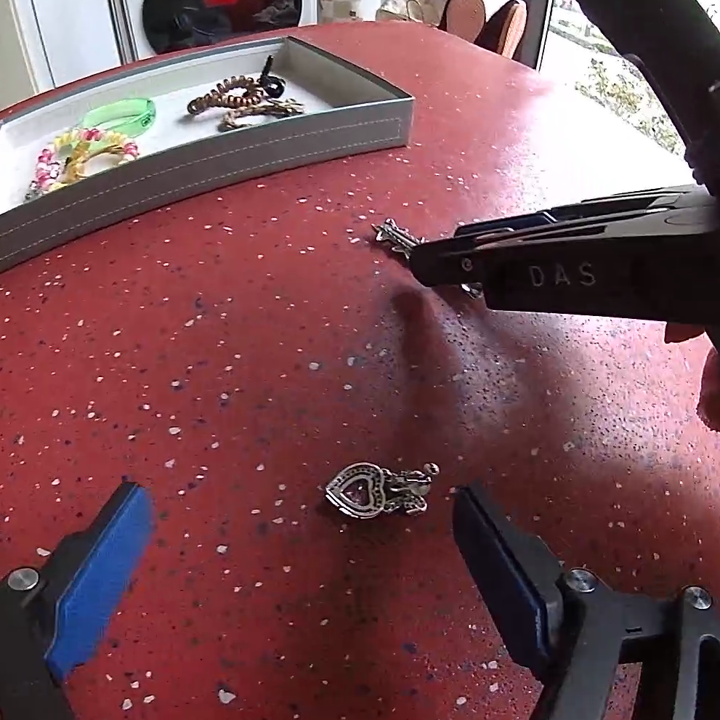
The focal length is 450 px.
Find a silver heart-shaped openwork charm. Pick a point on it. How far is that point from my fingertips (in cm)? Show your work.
Where the fingertips would meet: at (300, 484), depth ≈ 13.1 cm
Silver heart-shaped openwork charm: at (362, 488), depth ≈ 14.1 cm
Ahead = object depth − fingertip depth = 14.1 − 13.1 = 1.0 cm
Right of the fingertips ≈ 2.0 cm
Down from the fingertips ≈ 0.5 cm
Straight-line distance = √(ahead² + right² + down²) = √(1.0² + 2.0² + 0.5²) = 2.3 cm
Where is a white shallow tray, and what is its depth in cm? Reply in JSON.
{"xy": [354, 111], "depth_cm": 23.5}
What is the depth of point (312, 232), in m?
0.219
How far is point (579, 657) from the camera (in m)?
0.049
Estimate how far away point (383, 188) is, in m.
0.242
